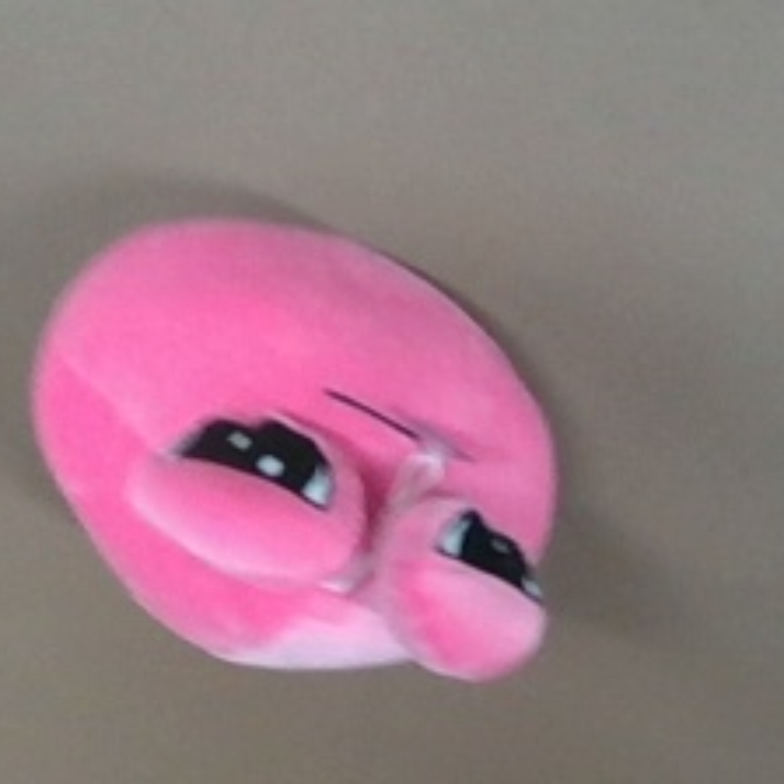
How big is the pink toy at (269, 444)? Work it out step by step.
Real size ≈ 17.5 cm
Edges: (37, 432), (551, 460)
Apparent size = √((551 - 37)² + (460 - 432)²) = 515 px
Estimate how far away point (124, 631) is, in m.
0.571
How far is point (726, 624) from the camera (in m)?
0.561
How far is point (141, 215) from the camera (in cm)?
50.5
